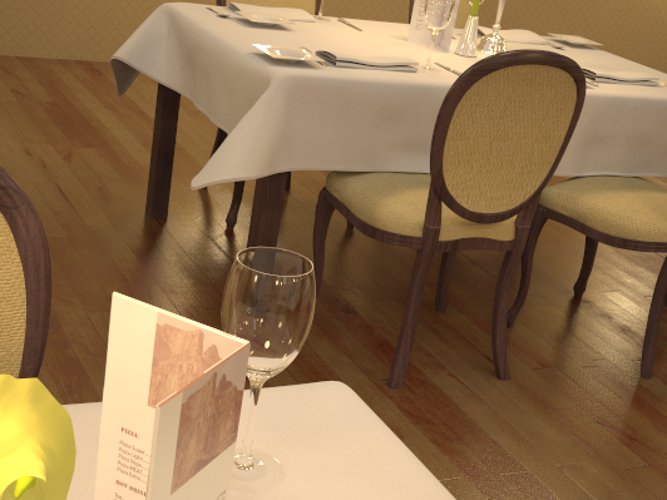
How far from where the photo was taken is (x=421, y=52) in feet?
12.0

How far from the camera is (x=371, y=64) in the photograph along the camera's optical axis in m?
3.24

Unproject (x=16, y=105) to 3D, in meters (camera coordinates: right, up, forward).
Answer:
(-1.44, 0.66, 5.11)

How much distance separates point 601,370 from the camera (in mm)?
3378

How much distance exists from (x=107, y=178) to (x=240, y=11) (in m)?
1.00

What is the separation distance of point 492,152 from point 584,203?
591 mm

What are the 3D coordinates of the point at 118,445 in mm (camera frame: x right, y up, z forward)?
(-162, -148, 832)

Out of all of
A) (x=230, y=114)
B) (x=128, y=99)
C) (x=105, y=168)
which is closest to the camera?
(x=230, y=114)

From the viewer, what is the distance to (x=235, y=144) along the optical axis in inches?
114

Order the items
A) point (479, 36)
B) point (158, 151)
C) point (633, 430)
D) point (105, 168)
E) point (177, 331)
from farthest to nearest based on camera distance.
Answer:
point (105, 168) > point (479, 36) > point (158, 151) > point (633, 430) > point (177, 331)

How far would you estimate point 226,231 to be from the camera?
400 cm

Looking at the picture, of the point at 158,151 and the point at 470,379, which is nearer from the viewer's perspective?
the point at 470,379

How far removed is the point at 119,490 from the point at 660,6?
7.62 meters

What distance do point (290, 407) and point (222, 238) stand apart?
270 cm

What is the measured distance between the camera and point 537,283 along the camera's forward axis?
401 cm

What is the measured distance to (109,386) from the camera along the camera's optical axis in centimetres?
82

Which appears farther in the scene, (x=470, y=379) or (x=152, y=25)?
(x=152, y=25)

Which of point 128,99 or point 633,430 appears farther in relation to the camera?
point 128,99

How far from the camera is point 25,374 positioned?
1437 millimetres

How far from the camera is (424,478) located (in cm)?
116

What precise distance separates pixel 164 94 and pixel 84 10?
99.1 inches

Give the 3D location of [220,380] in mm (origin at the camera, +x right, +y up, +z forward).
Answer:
(-75, -86, 727)

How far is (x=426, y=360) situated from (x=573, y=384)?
44 centimetres
